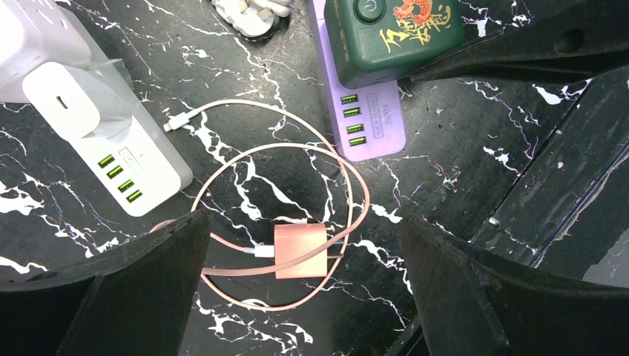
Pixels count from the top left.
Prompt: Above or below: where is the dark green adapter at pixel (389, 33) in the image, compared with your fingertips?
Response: above

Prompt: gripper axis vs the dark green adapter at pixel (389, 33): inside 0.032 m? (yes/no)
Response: no

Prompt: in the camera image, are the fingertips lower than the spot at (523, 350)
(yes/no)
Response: no

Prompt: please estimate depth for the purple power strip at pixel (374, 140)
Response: 0.237 m

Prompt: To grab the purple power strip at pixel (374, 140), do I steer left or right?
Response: right

